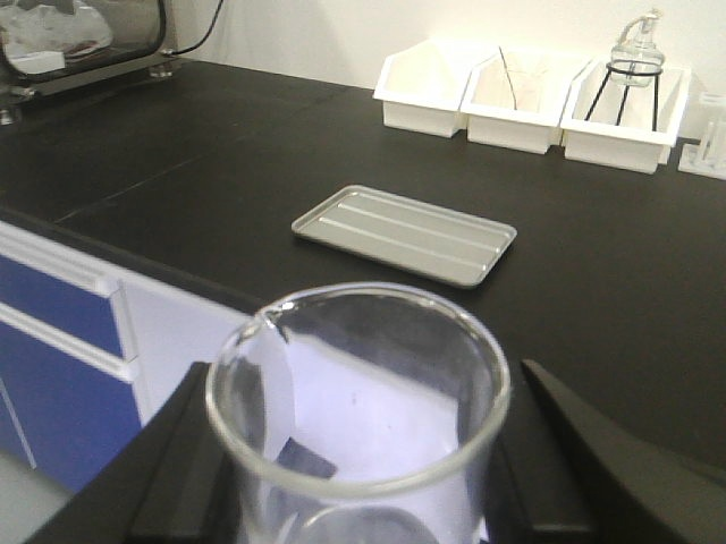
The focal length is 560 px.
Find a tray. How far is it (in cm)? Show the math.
Pixel: (449, 246)
Endpoints: (312, 209), (497, 259)
Size in the image = sqrt((497 - 312)**2 + (259 - 209)**2) = 192 px
Actual size ~ 23.7 cm
Distance = focal length * actual size / size in the image = 560 * 23.7 / 192 = 69.1 cm
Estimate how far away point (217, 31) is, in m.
1.378
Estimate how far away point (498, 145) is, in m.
0.934
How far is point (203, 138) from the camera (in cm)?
95.6
